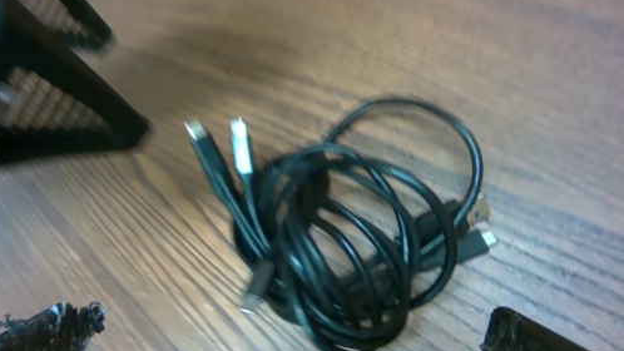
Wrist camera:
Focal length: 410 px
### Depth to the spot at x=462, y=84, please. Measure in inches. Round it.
About 9 in.

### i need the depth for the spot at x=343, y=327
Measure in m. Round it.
About 0.16 m.

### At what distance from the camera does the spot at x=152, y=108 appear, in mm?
About 293 mm.

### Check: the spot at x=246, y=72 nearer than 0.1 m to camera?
No.

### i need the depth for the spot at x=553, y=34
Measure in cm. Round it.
About 23 cm.

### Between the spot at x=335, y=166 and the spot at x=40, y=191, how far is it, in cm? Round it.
About 24 cm.

